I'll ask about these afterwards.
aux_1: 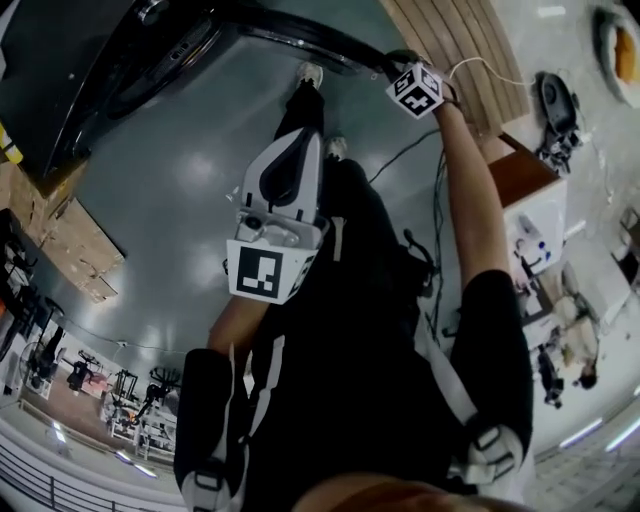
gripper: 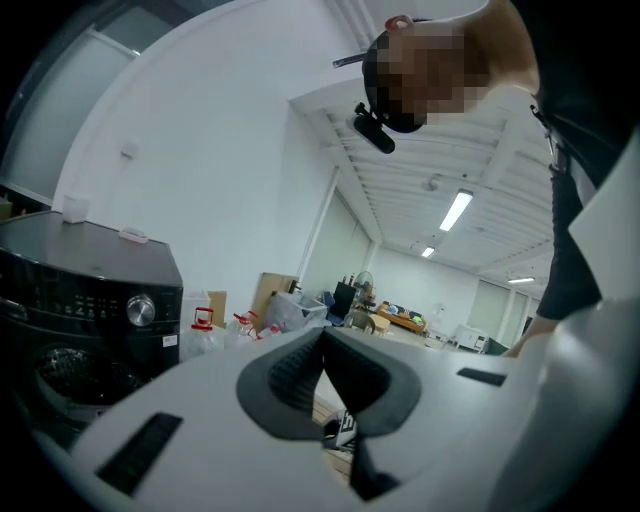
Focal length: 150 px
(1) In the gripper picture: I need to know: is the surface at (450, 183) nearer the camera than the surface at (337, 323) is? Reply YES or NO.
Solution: YES
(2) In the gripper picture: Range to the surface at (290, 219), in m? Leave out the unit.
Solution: 1.64
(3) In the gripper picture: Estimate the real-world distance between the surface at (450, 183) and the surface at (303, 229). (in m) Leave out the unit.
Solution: 2.14
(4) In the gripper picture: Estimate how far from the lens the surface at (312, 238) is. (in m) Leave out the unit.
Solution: 2.04
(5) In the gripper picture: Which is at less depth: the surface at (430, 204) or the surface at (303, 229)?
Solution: surface at (303, 229)
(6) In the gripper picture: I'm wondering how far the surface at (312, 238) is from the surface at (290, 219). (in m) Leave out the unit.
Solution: 0.49
